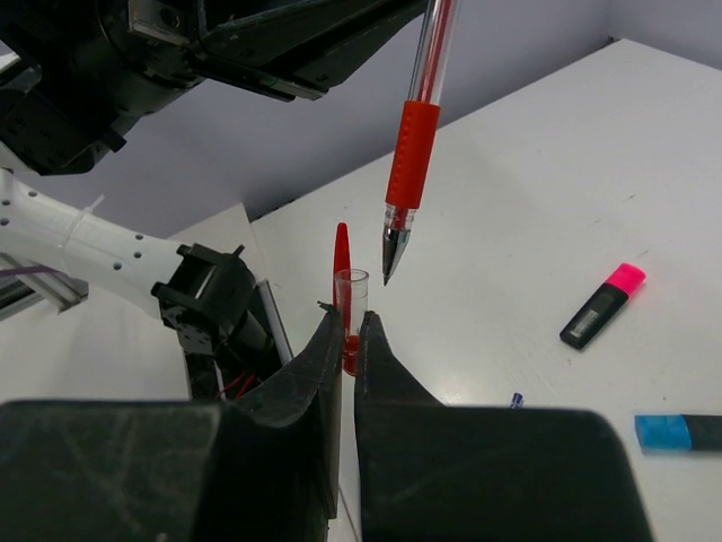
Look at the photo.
Input: Can you tell how far pixel column 308, row 295 is from the camera? A rough figure will do.
Output: Approx. 55 cm.
Input: What's the camera's distance to pixel column 641, row 264? A rough figure will do.
Output: Approx. 45 cm.
Input: Report the point-to-point distance between pixel column 535, row 281 and pixel column 308, row 295. A rough figure will do.
Output: Approx. 27 cm.
Input: From this vantage point, how far off is pixel column 582, row 195? A rough figure will do.
Output: Approx. 53 cm.
Input: How far is pixel column 426, row 96 from where the picture was taken? A rough figure will do.
Output: Approx. 13 cm.
